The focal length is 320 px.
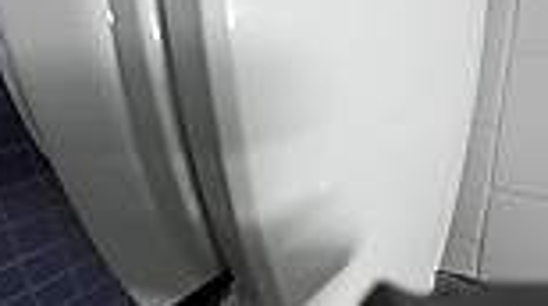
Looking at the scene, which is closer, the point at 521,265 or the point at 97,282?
the point at 521,265

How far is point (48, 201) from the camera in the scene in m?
0.47

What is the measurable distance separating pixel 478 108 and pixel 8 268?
2.139ft

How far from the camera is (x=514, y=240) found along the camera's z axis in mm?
390

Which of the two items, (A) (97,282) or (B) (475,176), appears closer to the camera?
(B) (475,176)

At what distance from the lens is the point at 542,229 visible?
1.209 ft

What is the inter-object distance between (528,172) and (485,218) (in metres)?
0.08

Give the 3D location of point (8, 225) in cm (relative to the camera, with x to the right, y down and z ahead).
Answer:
(-36.2, 10.0, 43.0)

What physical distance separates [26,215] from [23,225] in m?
0.01

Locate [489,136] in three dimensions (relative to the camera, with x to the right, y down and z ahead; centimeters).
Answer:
(26.0, -1.9, 38.4)

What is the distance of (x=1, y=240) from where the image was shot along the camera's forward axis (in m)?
0.43

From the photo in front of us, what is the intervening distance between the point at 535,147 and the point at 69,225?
25.07 inches

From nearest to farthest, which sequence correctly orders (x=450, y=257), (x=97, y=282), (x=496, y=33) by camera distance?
(x=496, y=33) < (x=450, y=257) < (x=97, y=282)

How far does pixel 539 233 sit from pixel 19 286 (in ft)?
2.24

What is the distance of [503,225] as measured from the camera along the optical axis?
0.39 m

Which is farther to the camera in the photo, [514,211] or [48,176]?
[48,176]

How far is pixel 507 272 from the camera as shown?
0.40 meters

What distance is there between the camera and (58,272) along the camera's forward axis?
0.48 meters

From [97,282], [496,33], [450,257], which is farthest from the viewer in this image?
[97,282]

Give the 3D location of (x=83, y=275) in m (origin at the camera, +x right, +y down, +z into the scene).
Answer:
(-0.310, 0.200, 0.512)

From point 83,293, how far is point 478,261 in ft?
1.96

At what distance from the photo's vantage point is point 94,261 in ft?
1.72

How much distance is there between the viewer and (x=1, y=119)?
416mm
